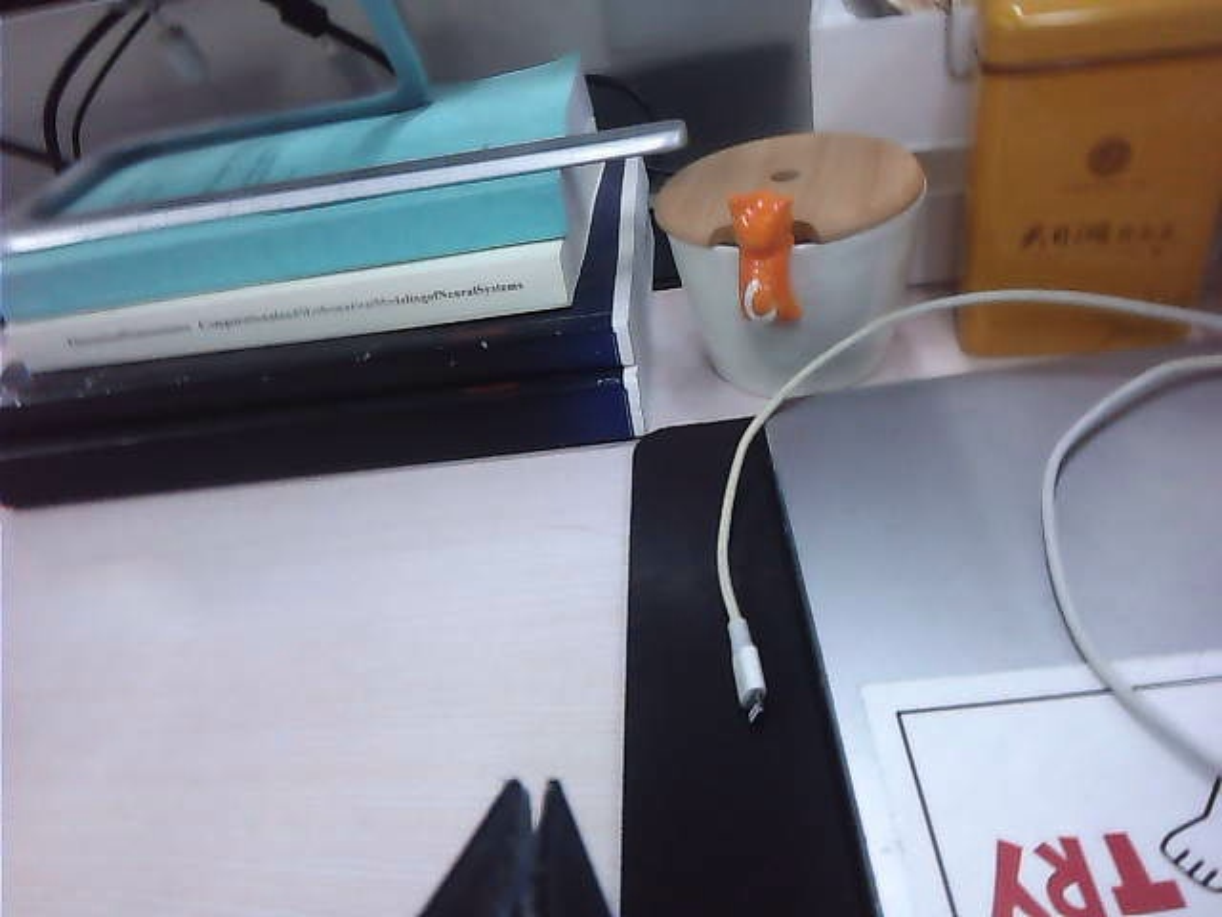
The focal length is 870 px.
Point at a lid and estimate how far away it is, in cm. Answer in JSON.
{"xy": [850, 182], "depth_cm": 33.9}
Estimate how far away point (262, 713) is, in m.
0.28
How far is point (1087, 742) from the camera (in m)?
0.20
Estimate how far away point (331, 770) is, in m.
0.26
